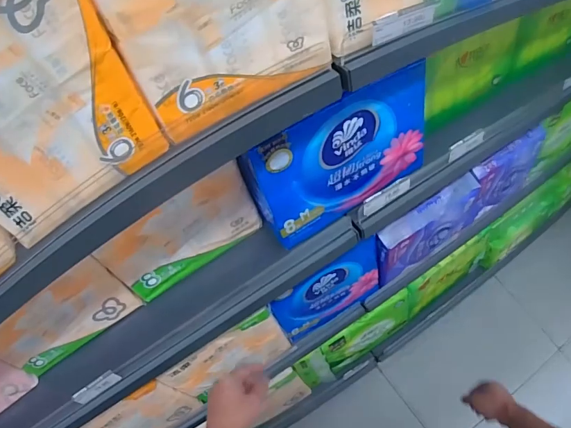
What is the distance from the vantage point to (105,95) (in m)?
0.36

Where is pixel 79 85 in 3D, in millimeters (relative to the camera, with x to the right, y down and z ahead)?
(-184, -118, 337)

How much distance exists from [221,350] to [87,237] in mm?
486

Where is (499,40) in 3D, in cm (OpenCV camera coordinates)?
(40.0, -34.9, 70.4)

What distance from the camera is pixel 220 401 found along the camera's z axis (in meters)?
0.53

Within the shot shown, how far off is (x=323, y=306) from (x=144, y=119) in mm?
669

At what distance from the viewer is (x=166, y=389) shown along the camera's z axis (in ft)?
2.67

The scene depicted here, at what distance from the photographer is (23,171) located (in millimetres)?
355

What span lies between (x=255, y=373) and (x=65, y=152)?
0.40 meters

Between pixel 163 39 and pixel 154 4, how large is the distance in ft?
0.12

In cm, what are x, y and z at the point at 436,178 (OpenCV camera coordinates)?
(29.0, -7.2, 79.5)

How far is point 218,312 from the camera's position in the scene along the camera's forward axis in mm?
723

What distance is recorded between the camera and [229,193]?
0.68m

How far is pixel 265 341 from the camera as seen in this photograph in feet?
3.08

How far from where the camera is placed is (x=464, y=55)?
0.71 metres

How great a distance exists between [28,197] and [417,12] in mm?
483

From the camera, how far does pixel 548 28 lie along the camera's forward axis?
778mm

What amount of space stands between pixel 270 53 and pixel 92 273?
444 millimetres
